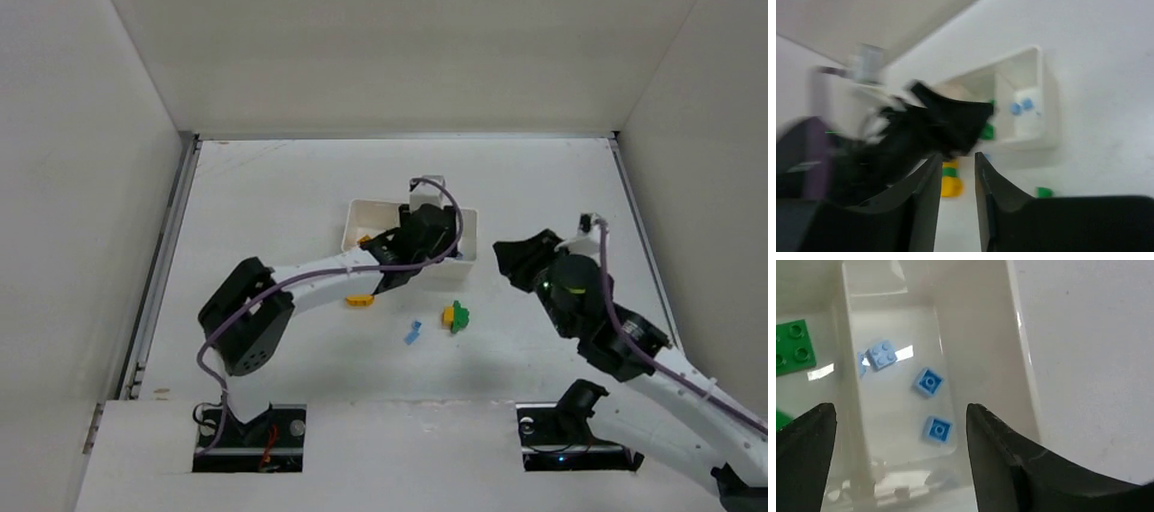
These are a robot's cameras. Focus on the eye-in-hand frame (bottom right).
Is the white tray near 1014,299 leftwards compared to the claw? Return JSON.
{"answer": false}
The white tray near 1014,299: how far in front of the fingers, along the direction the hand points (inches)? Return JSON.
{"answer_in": 3.0}
